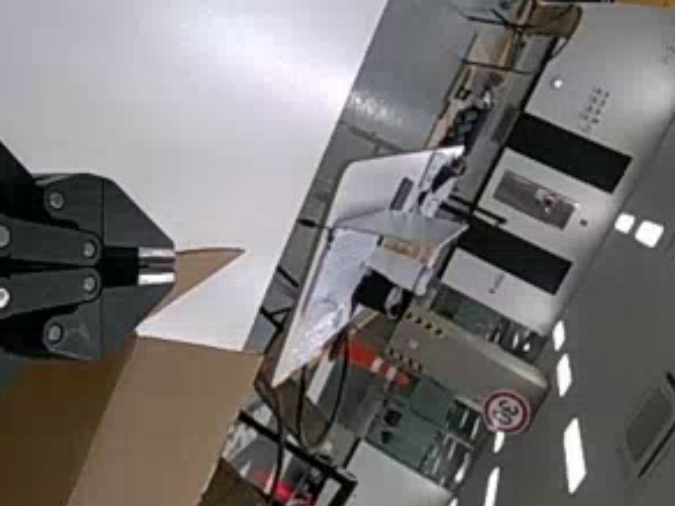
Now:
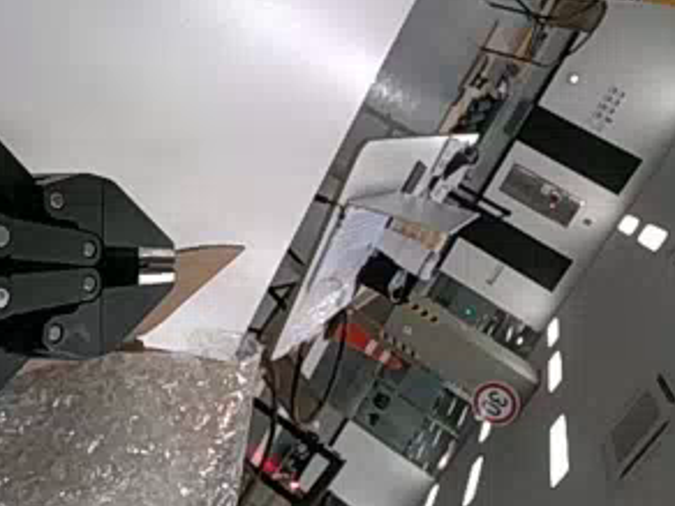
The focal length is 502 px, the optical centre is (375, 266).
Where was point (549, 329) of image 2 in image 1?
[554, 333]
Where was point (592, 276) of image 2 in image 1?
[593, 276]
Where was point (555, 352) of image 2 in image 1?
[563, 356]
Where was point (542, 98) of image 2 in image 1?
[527, 104]
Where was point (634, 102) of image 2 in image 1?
[618, 102]
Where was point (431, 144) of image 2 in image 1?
[415, 160]
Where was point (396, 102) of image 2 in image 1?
[381, 120]
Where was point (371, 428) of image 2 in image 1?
[384, 446]
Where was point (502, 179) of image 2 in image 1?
[495, 186]
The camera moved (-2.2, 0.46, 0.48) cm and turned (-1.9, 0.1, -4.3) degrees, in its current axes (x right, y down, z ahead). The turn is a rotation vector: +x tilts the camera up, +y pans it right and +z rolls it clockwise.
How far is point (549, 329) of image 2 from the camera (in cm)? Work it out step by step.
Same point in image 1: (554, 333)
Lens distortion: small
With the camera's turn undone = (554, 333) rotated by (1.9, -0.1, 4.3) degrees = (547, 329)
Disparity in x = 547 - 549 = -2 px, too small to triangulate
Depth ≈ 1007.1 cm
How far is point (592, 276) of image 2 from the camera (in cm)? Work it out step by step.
Same point in image 1: (593, 276)
Lens distortion: small
With the camera's turn undone = (593, 276) rotated by (1.9, -0.1, 4.3) degrees = (591, 276)
Disparity in x = 591 - 592 = -1 px, too small to triangulate
Depth ≈ 918.3 cm
